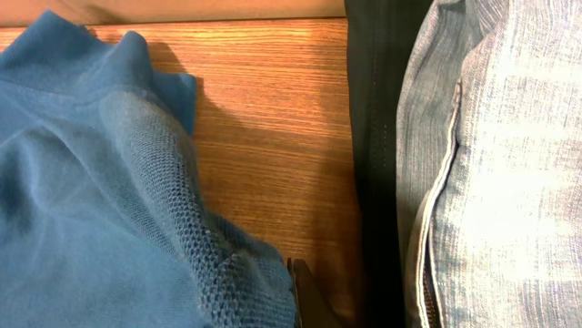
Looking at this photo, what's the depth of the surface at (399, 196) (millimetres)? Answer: approximately 162 mm
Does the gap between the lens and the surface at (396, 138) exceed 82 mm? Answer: yes
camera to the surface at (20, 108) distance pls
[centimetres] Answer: approximately 25.0 cm
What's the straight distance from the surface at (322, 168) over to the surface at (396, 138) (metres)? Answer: approximately 0.061 m
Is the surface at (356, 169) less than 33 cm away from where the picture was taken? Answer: yes
